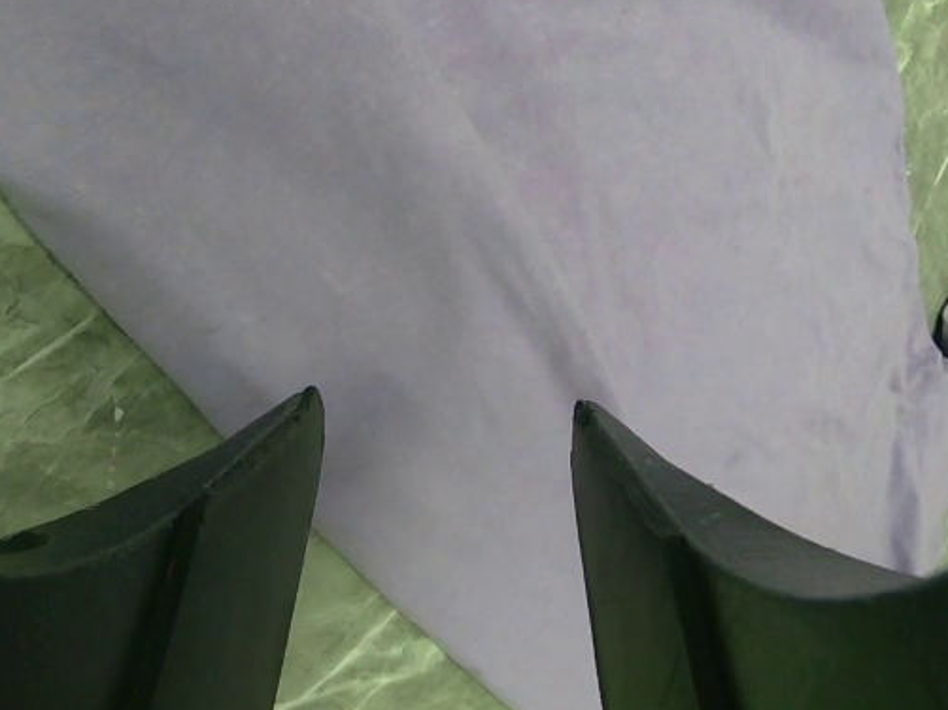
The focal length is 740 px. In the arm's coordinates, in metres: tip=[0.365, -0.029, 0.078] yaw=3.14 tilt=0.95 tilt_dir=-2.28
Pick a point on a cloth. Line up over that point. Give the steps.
Cloth: at (471, 152)
Where the gripper would land: (292, 353)
Gap right in the picture: about 0.059 m
Gap up in the picture: about 0.052 m
Picture right, in the arm's axes = (cos(yaw), sin(yaw)) = (cos(3.14), sin(3.14)) = (-1.000, 0.002)
Picture up, in the arm's axes = (-sin(yaw), cos(yaw)) = (-0.002, -1.000)
Move = gap right * picture right + gap up * picture up = 0.059 * (-1.000, 0.002) + 0.052 * (-0.002, -1.000) = (-0.059, -0.052) m
New position = tip + move = (0.365, -0.029) + (-0.059, -0.052) = (0.306, -0.081) m
Length of the move = sqrt((-0.059)^2 + (-0.052)^2) = 0.079 m
Lined up before the move (within 0.02 m)? 0.079 >= 0.02, so no
